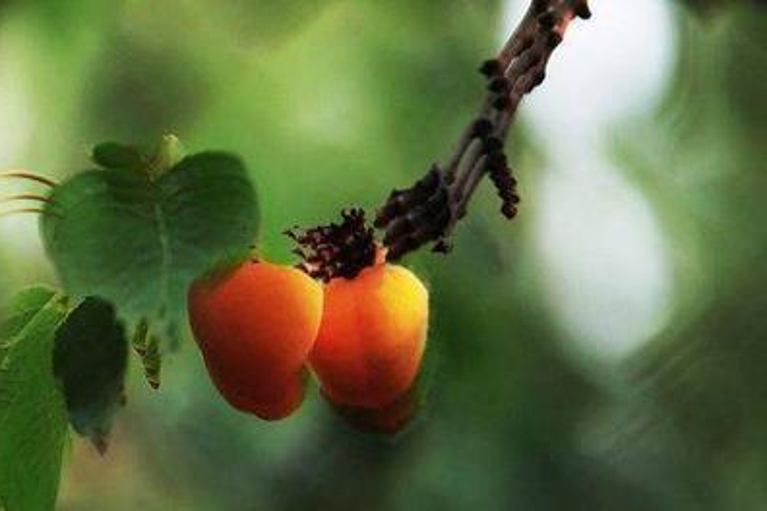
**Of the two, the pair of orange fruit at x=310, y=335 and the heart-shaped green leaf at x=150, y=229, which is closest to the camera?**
The heart-shaped green leaf.

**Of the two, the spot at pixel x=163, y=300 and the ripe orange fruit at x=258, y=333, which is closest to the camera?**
The spot at pixel x=163, y=300.

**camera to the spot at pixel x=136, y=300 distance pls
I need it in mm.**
570 mm.

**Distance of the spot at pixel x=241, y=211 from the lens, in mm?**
581 mm.

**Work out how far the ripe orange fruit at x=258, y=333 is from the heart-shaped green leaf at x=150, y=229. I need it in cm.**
8.5 cm.

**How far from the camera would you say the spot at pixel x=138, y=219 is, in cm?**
58.2 cm.

